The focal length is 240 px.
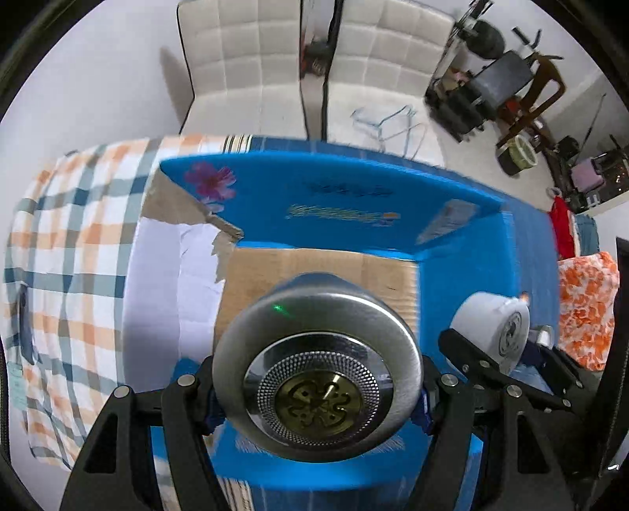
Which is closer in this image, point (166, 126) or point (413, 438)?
point (413, 438)

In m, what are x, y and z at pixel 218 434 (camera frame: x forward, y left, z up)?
(0.159, 0.086, -0.145)

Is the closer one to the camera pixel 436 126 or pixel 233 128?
pixel 233 128

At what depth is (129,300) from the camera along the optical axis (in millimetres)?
145

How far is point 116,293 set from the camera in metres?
0.239

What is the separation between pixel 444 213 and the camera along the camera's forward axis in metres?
0.212

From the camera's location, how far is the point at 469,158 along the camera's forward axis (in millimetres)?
1256

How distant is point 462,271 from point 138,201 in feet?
1.385

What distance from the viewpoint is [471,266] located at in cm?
21.9

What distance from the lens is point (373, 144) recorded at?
26.10 inches

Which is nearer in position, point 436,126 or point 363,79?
point 363,79

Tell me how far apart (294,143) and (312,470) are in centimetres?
37.5

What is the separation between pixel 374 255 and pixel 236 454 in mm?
253

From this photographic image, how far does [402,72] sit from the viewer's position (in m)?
0.640

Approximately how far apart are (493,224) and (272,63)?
844mm

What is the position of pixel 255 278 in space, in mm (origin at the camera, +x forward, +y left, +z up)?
(262, 68, -13)

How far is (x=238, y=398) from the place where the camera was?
7.2 cm

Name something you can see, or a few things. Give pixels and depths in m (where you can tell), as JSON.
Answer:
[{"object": "steel tin", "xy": [319, 374], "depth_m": 0.070}, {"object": "checked cloth", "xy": [67, 244]}, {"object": "open box", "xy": [321, 259], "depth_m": 0.274}]
